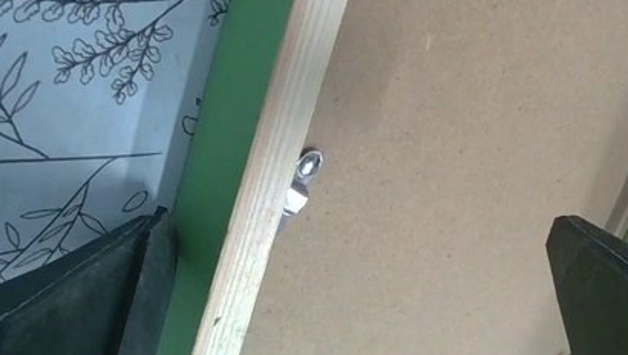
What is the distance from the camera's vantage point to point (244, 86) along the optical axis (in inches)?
5.68

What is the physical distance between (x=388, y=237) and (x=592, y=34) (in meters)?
0.122

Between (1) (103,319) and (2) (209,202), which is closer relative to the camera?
(1) (103,319)

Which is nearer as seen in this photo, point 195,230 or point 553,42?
point 195,230

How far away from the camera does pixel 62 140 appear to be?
0.131 meters

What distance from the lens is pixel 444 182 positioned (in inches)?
8.90

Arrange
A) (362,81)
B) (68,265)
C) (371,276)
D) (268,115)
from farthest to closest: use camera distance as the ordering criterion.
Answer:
1. (371,276)
2. (362,81)
3. (268,115)
4. (68,265)

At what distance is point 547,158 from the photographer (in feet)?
0.894

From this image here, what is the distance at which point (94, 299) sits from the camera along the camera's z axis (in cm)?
11.0

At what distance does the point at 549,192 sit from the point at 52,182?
0.723 ft

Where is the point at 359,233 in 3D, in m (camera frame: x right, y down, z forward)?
(0.014, 0.017, 0.204)

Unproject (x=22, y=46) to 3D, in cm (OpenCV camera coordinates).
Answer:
(-5.1, -2.3, 11.8)

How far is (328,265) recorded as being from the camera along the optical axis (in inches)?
7.92

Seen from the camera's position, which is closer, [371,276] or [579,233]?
[579,233]

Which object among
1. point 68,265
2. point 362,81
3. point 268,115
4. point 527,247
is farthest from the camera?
point 527,247

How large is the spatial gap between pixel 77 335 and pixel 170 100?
0.056m

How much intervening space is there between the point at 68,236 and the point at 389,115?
0.301ft

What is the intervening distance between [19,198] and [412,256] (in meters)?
0.139

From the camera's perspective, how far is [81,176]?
0.137 metres

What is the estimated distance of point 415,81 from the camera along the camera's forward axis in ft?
0.624

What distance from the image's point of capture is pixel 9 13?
0.114m

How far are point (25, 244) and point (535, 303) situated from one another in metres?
0.270

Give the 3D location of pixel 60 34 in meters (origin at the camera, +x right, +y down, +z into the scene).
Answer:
(-0.045, -0.026, 0.121)
